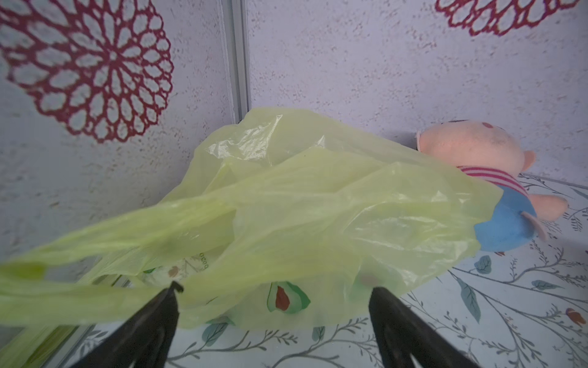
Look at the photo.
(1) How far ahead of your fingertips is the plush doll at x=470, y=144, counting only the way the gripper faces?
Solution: 15.8 cm.
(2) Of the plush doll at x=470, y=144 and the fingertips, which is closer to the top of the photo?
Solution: The plush doll at x=470, y=144.
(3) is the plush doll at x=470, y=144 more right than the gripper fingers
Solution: Yes.
